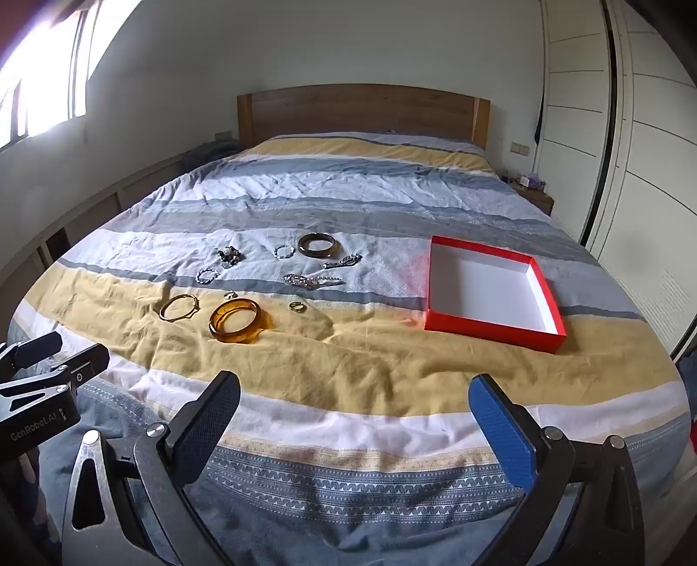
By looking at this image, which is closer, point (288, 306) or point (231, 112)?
point (288, 306)

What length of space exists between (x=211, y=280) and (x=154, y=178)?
5.563 feet

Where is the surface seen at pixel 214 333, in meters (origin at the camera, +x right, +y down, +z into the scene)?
(-0.180, 0.047, 0.308)

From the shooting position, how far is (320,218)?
594mm

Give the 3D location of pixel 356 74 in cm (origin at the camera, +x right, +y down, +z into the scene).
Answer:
(1.6, -154.6, 139.1)

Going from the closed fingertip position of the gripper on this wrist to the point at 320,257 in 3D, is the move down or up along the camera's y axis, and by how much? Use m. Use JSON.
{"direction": "up", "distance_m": 0.106}

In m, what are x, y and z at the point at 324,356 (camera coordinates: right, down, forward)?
(-0.034, 0.067, 0.293)

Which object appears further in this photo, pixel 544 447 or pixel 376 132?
pixel 376 132

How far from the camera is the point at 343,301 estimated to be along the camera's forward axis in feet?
1.241

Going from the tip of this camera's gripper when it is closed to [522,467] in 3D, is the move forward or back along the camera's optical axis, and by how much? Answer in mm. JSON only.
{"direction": "back", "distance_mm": 74}

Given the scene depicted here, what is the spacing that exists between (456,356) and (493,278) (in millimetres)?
210

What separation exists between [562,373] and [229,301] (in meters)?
0.465

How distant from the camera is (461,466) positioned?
186 mm

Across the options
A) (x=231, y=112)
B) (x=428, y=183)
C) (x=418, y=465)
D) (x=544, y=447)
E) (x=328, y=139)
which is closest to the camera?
(x=544, y=447)

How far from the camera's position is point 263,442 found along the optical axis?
8.18 inches

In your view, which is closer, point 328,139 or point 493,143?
point 328,139

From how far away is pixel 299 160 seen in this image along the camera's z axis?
122.4 centimetres

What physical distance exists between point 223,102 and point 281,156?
98.2 centimetres

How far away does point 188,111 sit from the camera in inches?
55.82

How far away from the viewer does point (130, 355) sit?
10.80 inches

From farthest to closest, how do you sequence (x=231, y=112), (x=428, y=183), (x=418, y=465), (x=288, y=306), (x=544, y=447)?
(x=231, y=112) > (x=428, y=183) > (x=288, y=306) > (x=418, y=465) > (x=544, y=447)

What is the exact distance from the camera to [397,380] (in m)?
0.278

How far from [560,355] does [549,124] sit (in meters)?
2.072

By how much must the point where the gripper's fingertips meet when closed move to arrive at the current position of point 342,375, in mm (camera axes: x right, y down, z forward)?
(-14, 47, 148)

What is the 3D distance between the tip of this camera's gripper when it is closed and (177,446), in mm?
91

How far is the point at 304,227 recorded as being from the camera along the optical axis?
0.552 m

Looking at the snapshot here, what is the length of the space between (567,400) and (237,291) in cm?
48.8
